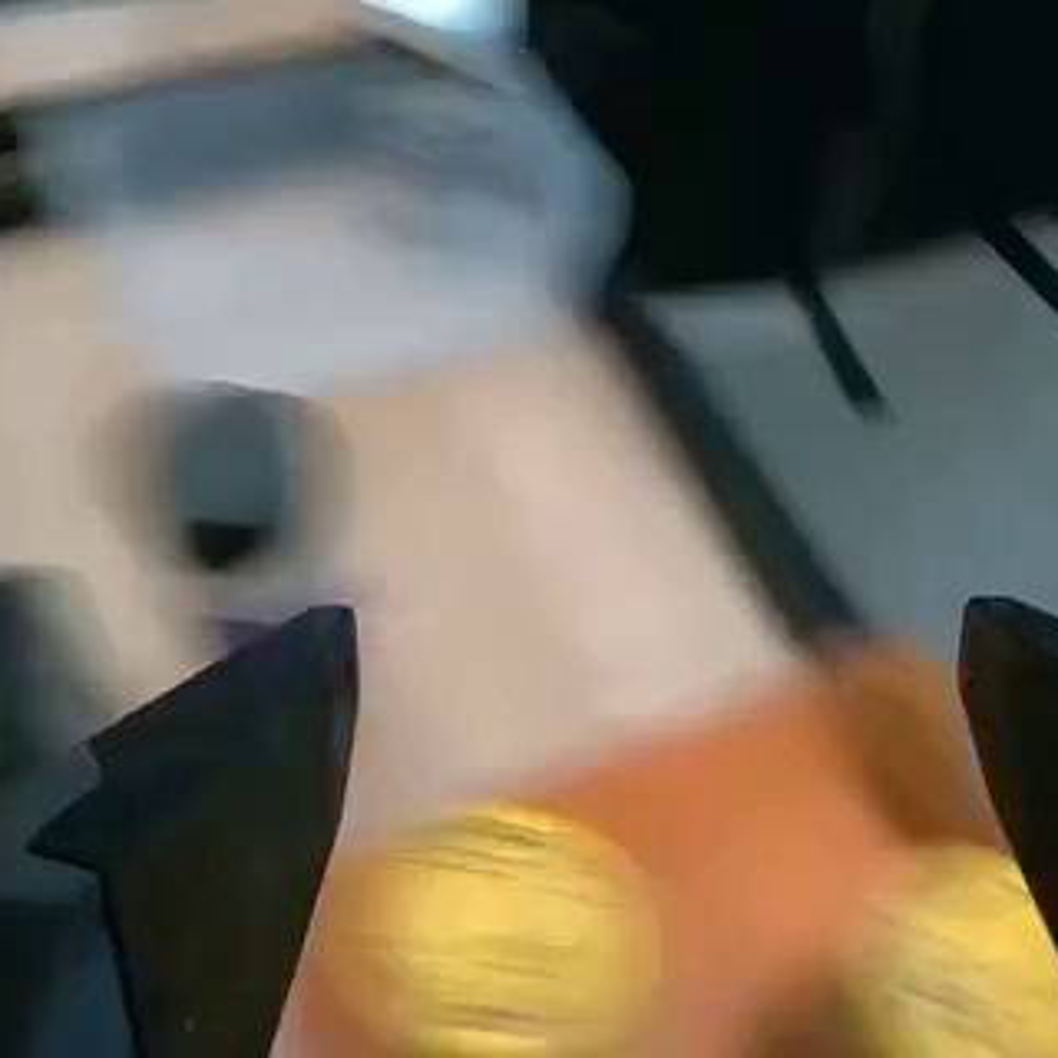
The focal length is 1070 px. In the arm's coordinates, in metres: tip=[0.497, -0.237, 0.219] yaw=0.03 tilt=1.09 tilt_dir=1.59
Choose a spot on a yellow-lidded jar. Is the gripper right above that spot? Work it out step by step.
Yellow-lidded jar: pixel (504, 927)
Going straight down, the gripper lands at: (598, 968)
Error right in the image ≈ -0.017 m
Error up in the image ≈ 0.007 m
Image right, in the arm's axes = (cos(yaw), sin(yaw)) = (cos(0.03), sin(0.03)) = (1.000, 0.030)
Image up, in the arm's axes = (-sin(yaw), cos(yaw)) = (-0.030, 1.000)
Move = error right × image right + error up × image up = -0.017 × (1.000, 0.030) + 0.007 × (-0.030, 1.000) = (-0.017, 0.006) m
Target = tip + move = (0.497, -0.237) + (-0.017, 0.006) = (0.480, -0.231) m
Distance to move = √((-0.017)² + 0.006²) = 0.018 m
Lined up (within 0.02 m)? 0.018 < 0.02, so yes
